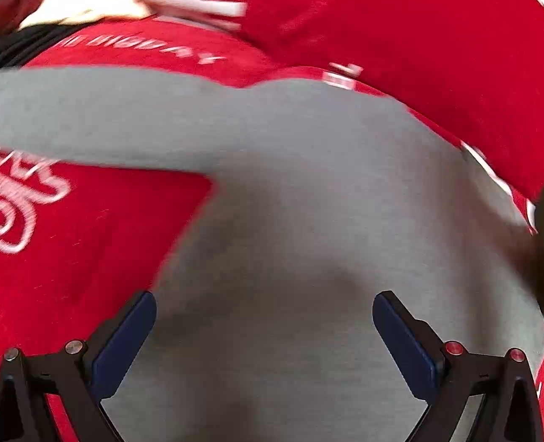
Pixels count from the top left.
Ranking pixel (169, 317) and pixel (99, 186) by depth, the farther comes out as pixel (99, 186).
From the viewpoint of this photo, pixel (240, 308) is 0.12 m away.
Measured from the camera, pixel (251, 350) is 0.11 m away.
